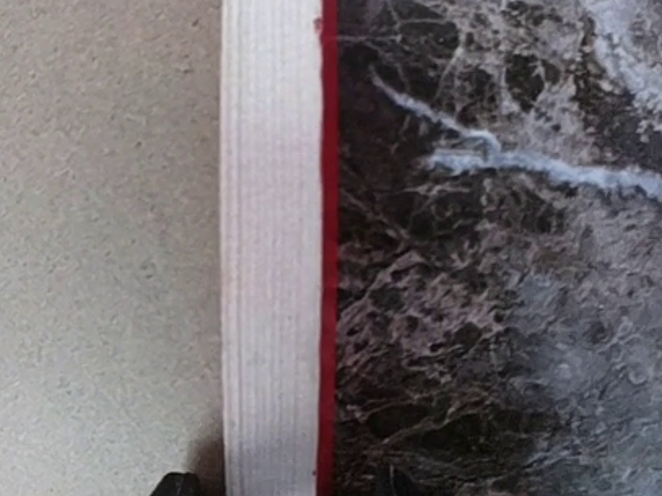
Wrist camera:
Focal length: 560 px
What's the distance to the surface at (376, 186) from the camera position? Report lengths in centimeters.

9.9 cm

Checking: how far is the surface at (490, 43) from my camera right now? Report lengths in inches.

3.7 in

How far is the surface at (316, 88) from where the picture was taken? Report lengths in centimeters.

9.5 cm

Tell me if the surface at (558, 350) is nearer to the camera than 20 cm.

Yes

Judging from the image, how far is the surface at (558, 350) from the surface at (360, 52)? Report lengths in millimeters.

66 mm

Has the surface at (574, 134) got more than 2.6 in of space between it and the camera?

Yes

